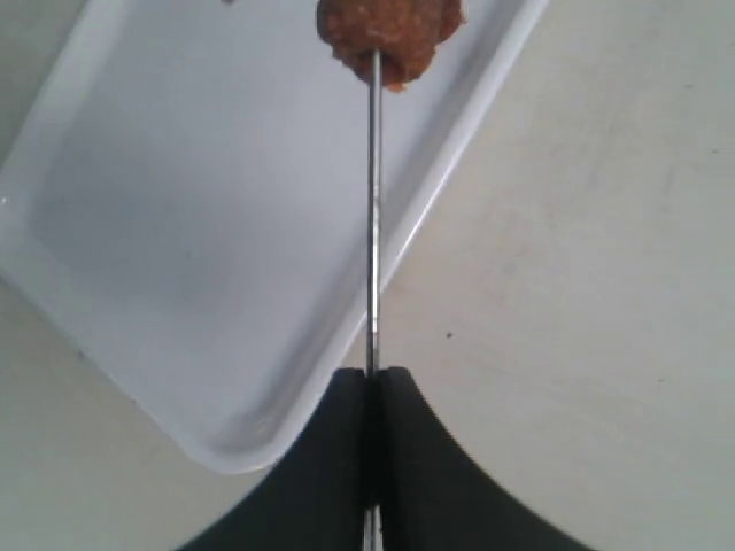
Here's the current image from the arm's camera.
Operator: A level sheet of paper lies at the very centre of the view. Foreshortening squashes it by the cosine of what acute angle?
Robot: Roughly 24°
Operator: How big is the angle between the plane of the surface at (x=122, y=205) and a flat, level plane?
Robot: Roughly 1°
